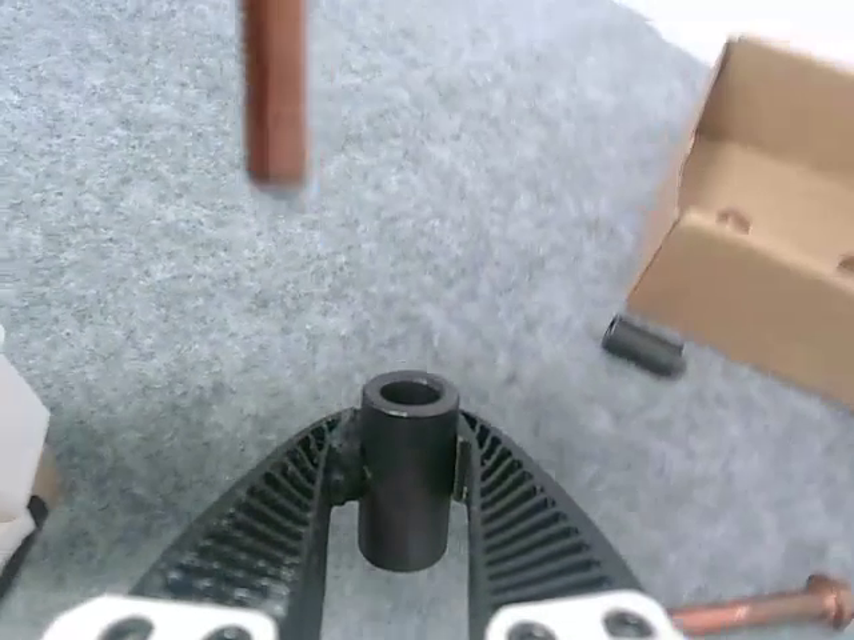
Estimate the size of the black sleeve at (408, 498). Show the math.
True size ≈ 4.3 cm
Opposite edges: (407, 571), (410, 371)
Apparent size = sqrt((410 - 407)^2 + (571 - 371)^2) = 200 px
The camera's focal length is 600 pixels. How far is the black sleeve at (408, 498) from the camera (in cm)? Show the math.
Depth = focal length * true size / apparent size = 600 * 4.3 / 200 = 12.9 cm
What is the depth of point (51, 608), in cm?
20.2
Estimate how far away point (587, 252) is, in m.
0.338
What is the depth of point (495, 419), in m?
0.271
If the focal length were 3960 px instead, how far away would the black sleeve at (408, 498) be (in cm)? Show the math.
Depth = focal length * true size / apparent size = 3960 * 4.3 / 200 = 85.1 cm
